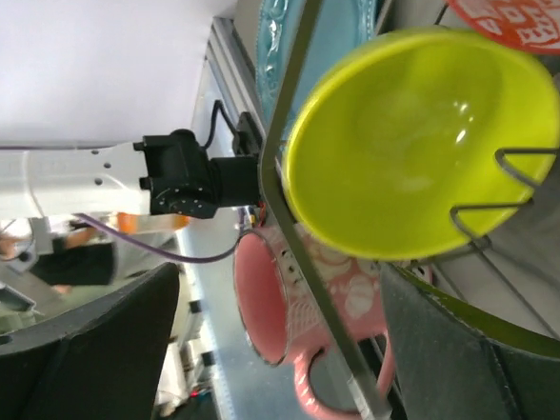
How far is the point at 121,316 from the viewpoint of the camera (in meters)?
0.10

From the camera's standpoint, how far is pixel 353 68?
0.429 feet

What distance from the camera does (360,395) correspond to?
15.3cm

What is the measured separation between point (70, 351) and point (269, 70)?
38.6 cm

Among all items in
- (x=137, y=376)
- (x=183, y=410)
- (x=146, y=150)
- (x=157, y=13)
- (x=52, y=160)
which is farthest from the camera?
(x=183, y=410)

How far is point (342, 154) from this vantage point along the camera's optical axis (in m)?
0.18

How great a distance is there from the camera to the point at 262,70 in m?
0.42

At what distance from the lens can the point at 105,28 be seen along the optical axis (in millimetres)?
576

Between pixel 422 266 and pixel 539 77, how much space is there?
143mm

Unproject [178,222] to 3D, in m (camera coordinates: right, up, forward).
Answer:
(-0.225, -0.028, 0.833)

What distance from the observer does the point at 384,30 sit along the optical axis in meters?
0.27

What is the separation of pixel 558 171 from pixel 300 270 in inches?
5.29

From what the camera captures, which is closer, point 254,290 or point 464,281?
point 464,281

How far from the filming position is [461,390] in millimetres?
80

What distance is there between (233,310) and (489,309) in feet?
1.58

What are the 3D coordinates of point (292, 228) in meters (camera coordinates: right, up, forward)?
(0.007, -0.010, 0.199)

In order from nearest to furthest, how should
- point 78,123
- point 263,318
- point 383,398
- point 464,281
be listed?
1. point 383,398
2. point 464,281
3. point 263,318
4. point 78,123

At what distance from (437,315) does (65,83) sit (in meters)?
0.69

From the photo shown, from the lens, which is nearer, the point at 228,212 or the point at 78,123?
the point at 228,212

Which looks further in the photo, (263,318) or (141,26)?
(141,26)

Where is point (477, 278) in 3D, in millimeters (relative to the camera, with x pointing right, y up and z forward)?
(121, -42, 222)

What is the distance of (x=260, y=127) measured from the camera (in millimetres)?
483

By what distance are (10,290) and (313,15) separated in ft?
2.06
